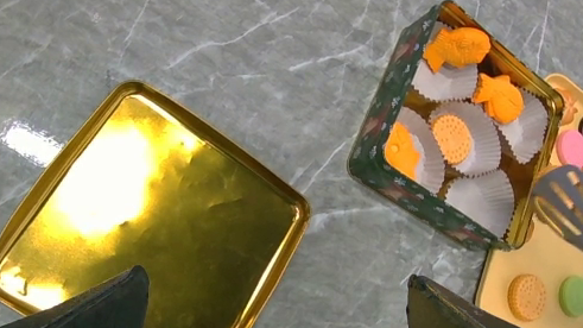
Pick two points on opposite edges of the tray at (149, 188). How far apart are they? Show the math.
Real size ~ 18.2 cm
Opposite edges: (42, 174), (263, 303)
Size in the image = sqrt((263 - 42)**2 + (303 - 174)**2) = 256 px
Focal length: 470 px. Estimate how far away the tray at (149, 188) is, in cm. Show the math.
Distance from the camera = focal length * real size / size in the image = 470 * 18.2 / 256 = 33.4 cm
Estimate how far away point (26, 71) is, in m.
0.314
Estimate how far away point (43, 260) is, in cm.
31.0
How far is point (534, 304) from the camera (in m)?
0.473
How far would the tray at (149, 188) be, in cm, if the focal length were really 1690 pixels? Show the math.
Distance from the camera = focal length * real size / size in the image = 1690 * 18.2 / 256 = 120.1 cm
